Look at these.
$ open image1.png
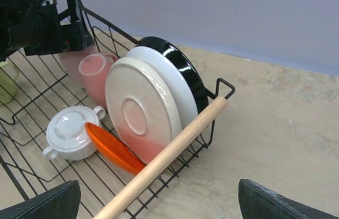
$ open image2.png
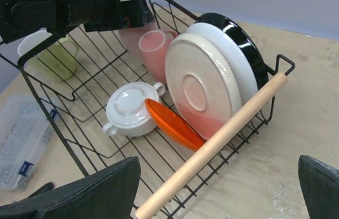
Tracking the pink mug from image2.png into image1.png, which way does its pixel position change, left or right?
Left.
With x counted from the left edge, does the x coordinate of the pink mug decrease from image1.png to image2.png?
No.
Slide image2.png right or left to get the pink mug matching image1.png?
Left.
